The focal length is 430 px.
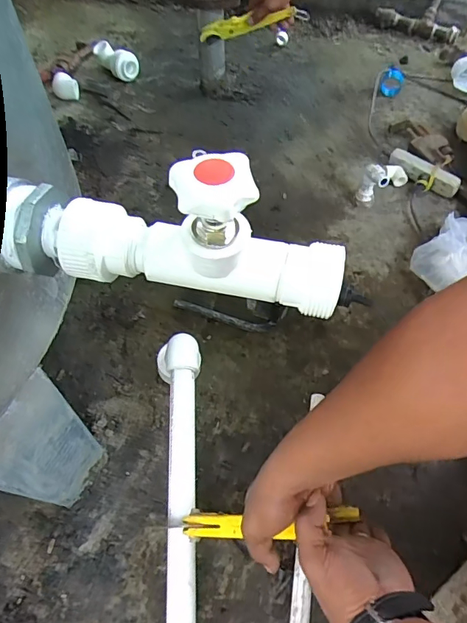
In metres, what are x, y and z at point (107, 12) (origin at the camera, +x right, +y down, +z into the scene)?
(-0.317, -0.755, 1.097)

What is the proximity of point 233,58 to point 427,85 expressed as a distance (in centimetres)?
46.7

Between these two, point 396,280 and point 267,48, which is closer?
point 396,280

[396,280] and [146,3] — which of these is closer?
[396,280]

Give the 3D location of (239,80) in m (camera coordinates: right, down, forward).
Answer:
(0.013, -0.538, 1.012)

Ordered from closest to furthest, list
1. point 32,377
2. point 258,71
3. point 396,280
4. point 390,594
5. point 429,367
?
1. point 429,367
2. point 390,594
3. point 32,377
4. point 396,280
5. point 258,71

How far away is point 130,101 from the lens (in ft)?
3.156

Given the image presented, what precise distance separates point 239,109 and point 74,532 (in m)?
0.876

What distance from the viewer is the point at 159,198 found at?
82.7 cm

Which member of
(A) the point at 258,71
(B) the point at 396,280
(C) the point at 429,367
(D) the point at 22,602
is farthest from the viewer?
(A) the point at 258,71

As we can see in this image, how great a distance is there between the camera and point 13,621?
49.4 cm

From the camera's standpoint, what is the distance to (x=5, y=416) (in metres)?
0.410

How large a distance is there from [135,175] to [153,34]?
0.471 meters

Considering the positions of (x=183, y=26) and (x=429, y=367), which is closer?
(x=429, y=367)

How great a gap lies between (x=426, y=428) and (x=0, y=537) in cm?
52.9

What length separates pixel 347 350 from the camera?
26.30 inches

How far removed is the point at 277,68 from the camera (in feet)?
3.381

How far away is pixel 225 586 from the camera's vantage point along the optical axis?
1.704ft

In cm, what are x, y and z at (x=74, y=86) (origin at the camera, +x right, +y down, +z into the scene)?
(-34.5, -48.7, 93.9)

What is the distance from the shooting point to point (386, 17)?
111.4 centimetres

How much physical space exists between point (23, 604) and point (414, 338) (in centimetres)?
53.0

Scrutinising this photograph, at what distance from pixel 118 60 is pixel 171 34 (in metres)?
0.196

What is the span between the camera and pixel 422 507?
1.859ft
